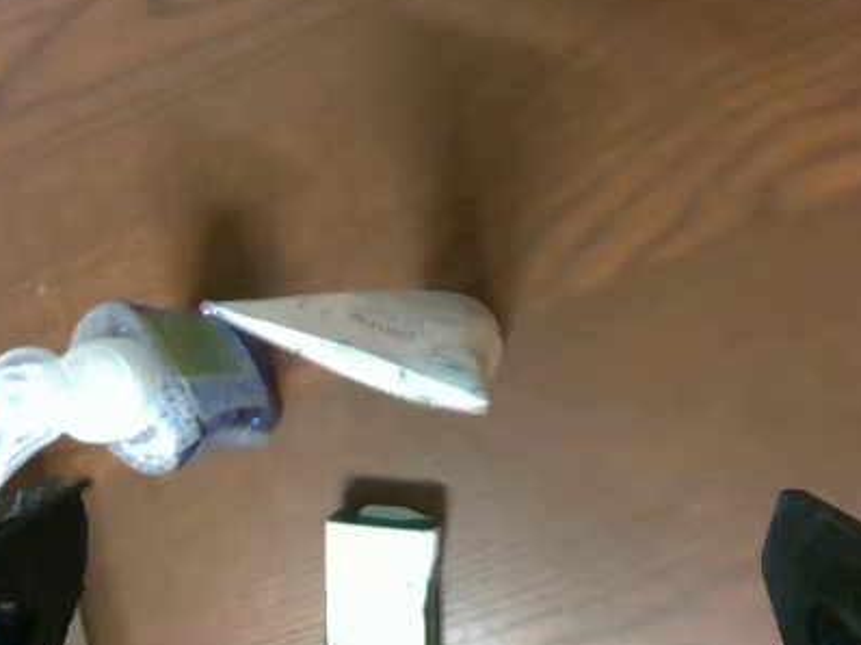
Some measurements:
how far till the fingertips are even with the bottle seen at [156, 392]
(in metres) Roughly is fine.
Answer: 0.18 metres
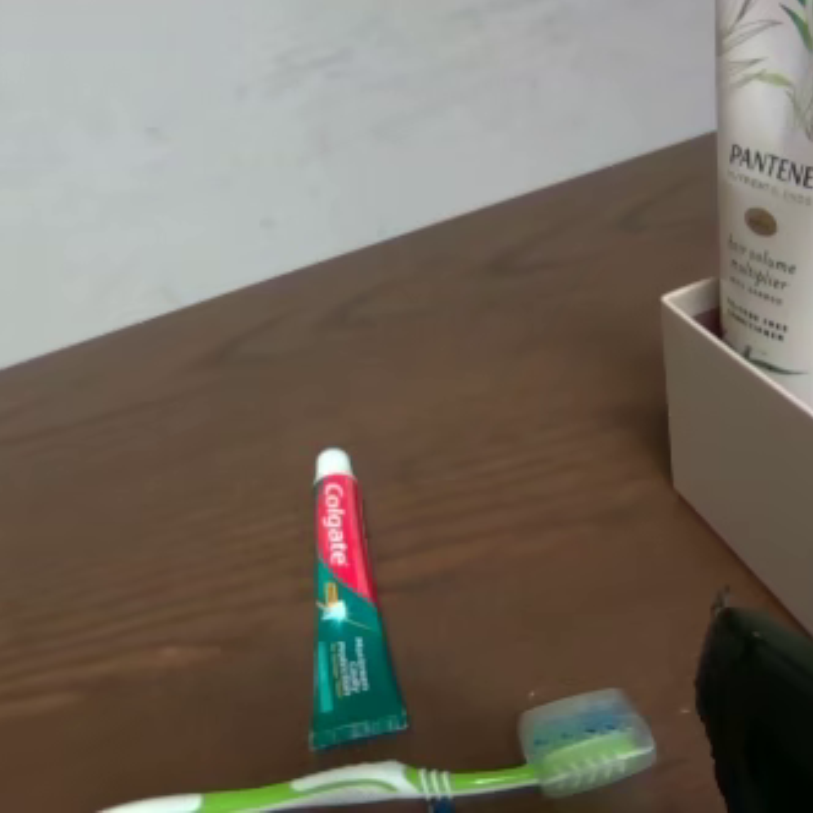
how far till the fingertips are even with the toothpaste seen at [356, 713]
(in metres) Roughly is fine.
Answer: 0.12 metres
